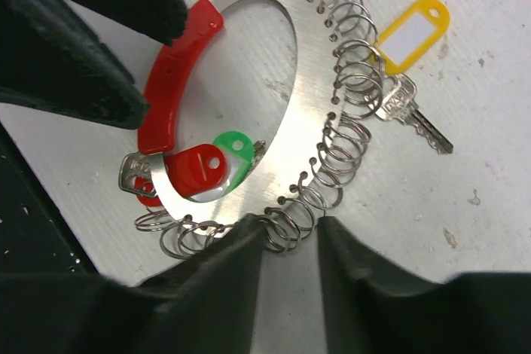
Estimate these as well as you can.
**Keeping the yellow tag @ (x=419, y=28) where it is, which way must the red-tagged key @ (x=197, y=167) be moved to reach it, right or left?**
right

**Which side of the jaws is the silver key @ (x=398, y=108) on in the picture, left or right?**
right

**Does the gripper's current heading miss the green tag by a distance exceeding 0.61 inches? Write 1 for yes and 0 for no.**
1

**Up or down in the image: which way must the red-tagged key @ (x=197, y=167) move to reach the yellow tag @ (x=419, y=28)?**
up

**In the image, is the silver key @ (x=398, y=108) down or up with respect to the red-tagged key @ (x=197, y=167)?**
up

